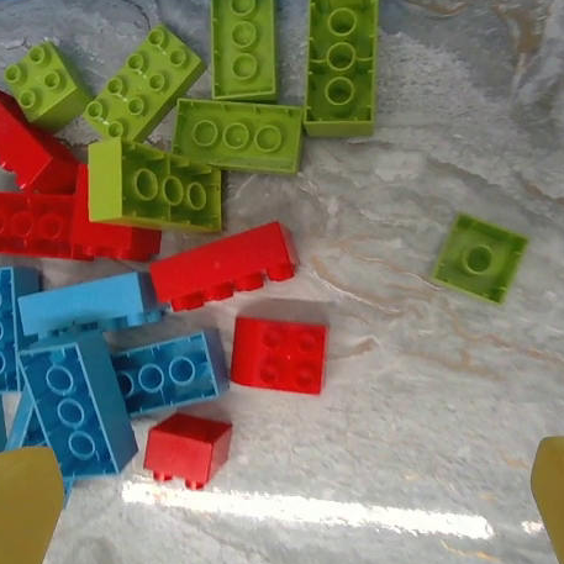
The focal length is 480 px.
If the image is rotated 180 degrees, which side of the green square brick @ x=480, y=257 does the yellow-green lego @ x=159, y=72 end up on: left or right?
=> Right.
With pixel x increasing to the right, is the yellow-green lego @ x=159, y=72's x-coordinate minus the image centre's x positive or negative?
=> Negative.
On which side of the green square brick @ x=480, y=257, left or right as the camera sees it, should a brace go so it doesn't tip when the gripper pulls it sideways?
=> Left.
